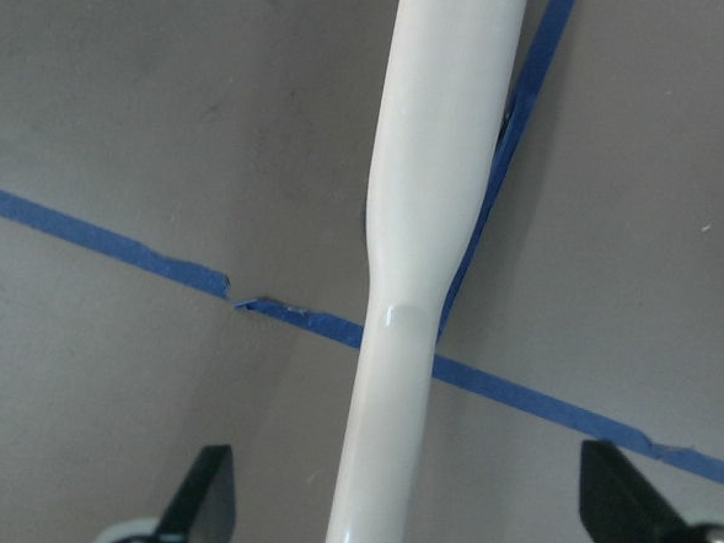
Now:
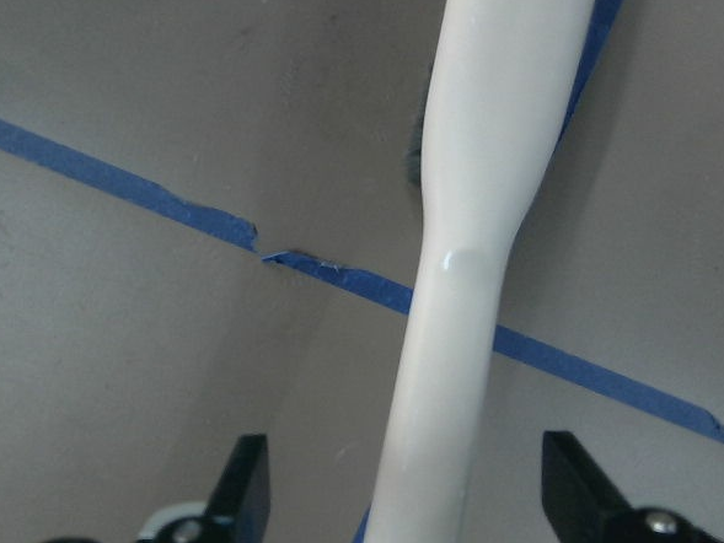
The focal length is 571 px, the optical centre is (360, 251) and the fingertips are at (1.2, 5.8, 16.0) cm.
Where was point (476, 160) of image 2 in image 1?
[410, 228]
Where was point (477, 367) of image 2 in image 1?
[416, 406]
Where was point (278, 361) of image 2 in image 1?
[251, 397]
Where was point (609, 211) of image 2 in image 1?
[542, 256]
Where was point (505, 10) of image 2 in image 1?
[431, 102]
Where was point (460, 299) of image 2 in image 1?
[399, 348]
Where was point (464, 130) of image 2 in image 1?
[400, 203]
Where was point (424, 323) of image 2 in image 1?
[369, 370]
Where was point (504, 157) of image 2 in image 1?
[434, 225]
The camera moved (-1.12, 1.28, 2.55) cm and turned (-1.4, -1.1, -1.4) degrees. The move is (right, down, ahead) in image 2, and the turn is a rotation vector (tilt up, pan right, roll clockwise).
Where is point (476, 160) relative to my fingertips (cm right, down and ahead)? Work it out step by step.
In image 1: (410, 228)
Lens distortion: small
Without the rotation = (410, 228) rotated by (1.4, 1.1, 1.4) degrees = (422, 215)
Shift in y = 215 - 160 = 55 px
Pixels from centre = 215 - 251 = -36 px
Depth = (focal length * move down - pixels from centre * move ahead) / shift = (571 * 1.28 - (-36) * 2.55) / 55 = (730.88 - (-91.8)) / 55 = 822.68 / 55 = 15.0 cm
Right of the camera = (x - centre x) * depth / focal length = (476 - 360) * 15.0 / 571 = 3.0 cm
Down from the camera = (y - centre y) * depth / focal length = (160 - 251) * 15.0 / 571 = -2.4 cm
From the fingertips = (right, down, depth) - fingertips = (3.0, -2.4, 15.0) - (1.2, 5.8, 16.0) = (1.8, -8.2, -1.0) cm
Is that point where the fingertips would close? no
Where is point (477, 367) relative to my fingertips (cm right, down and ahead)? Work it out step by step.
In image 1: (416, 406)
Lens distortion: small
Without the rotation = (416, 406) rotated by (1.4, 1.1, 1.4) degrees = (423, 393)
Shift in x = 423 - 477 = -54 px
Pixels from centre = 423 - 360 = 63 px
Depth = (focal length * move right - pixels from centre * move ahead) / shift = (571 * (-1.12) - 63 * 2.55) / (-54) = (-639.52 - 160.65) / (-54) = -800.17 / (-54) = 14.8 cm
Right of the camera = (x - centre x) * depth / focal length = (477 - 360) * 14.8 / 571 = 3.0 cm
Down from the camera = (y - centre y) * depth / focal length = (367 - 251) * 14.8 / 571 = 3.0 cm
From the fingertips = (right, down, depth) - fingertips = (3.0, 3.0, 14.8) - (1.2, 5.8, 16.0) = (1.8, -2.8, -1.2) cm
Is that point where the fingertips would close? no
